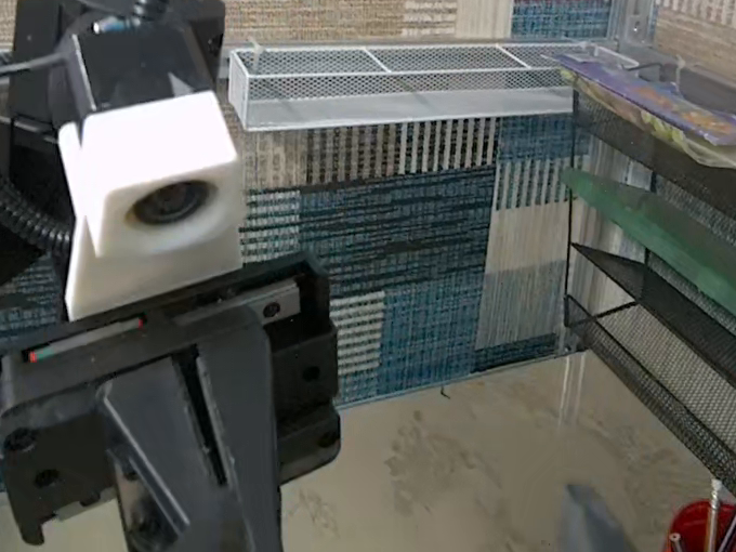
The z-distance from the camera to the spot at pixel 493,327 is 101.5 cm.
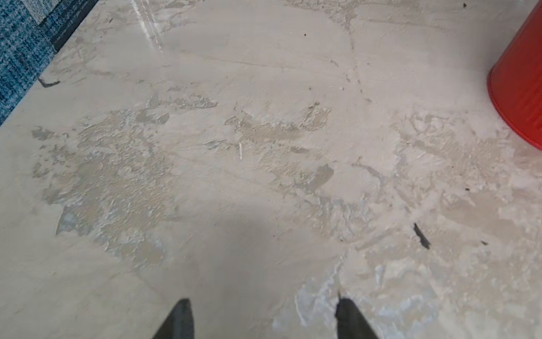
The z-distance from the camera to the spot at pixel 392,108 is 21.1 cm.
